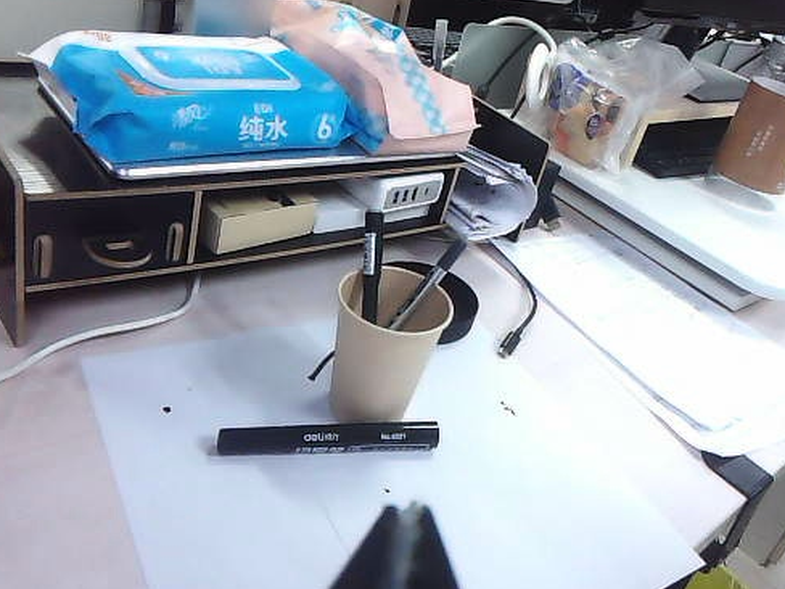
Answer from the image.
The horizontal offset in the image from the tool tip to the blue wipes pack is 20.1 cm left.
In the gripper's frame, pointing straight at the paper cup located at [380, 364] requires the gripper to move down.
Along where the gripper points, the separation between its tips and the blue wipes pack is 38.3 cm.
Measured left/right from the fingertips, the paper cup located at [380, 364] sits 5.6 cm left.
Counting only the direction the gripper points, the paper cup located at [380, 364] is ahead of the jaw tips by 29.0 cm.
